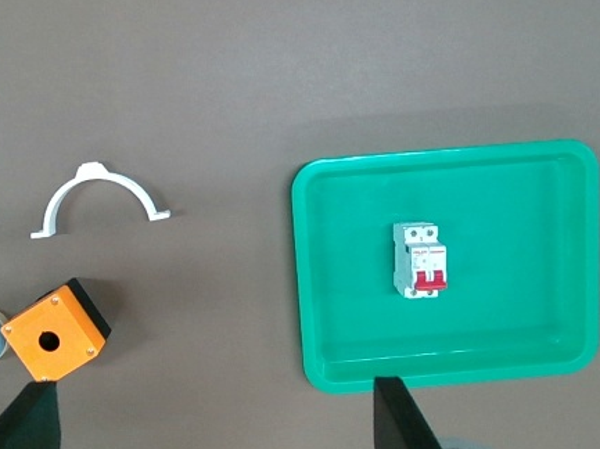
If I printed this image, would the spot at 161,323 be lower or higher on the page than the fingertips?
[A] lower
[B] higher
B
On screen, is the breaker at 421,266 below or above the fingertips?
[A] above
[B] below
A
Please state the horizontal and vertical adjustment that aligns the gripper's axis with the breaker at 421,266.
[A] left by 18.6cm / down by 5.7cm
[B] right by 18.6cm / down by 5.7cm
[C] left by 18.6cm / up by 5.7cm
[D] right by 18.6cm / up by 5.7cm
B
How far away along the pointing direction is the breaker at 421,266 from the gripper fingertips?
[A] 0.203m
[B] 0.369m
B
